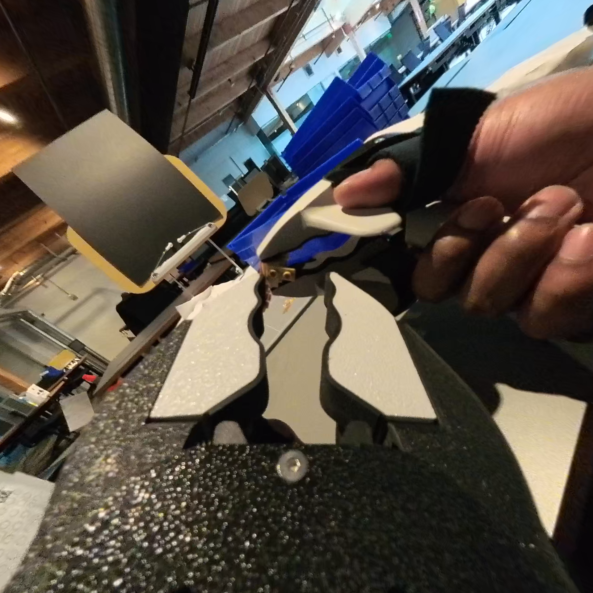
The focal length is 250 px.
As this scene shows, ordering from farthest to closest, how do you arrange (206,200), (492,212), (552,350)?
(206,200), (552,350), (492,212)

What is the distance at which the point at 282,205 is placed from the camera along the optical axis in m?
0.654

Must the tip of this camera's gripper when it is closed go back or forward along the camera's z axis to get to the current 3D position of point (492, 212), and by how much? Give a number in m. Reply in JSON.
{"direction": "back", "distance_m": 0.038}

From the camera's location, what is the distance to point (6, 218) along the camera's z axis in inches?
157.87

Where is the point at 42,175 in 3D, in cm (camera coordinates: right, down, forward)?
(-62.8, -29.8, 61.5)

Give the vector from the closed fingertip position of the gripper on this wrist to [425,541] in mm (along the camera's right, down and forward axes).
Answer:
(21, 50, -103)

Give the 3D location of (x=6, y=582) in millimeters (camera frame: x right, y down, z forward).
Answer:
(-216, 213, 186)

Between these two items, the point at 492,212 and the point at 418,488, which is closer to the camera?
the point at 418,488

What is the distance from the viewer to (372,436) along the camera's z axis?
6.6 cm

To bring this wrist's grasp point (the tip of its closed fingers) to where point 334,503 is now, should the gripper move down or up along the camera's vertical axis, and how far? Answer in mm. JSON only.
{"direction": "down", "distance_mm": 47}

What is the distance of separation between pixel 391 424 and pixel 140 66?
4415mm

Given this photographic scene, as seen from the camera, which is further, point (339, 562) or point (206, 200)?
point (206, 200)

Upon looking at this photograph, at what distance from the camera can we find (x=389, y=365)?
75mm

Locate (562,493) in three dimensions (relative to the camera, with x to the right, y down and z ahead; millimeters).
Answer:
(100, 74, 93)

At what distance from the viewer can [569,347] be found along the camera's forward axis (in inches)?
4.83

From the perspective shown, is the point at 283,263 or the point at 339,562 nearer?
the point at 339,562

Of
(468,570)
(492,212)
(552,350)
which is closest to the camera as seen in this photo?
(468,570)

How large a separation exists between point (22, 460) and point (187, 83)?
284.67 inches

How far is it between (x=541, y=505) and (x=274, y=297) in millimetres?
369

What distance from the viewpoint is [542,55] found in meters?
0.348

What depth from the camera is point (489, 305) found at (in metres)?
0.110

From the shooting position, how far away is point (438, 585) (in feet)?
0.119

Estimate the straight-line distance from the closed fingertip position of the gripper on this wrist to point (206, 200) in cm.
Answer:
64.2

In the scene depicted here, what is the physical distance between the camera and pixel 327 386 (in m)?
0.071

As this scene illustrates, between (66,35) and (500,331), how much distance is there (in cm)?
450.4

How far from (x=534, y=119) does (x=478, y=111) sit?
0.102 ft

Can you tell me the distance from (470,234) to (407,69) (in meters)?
6.031
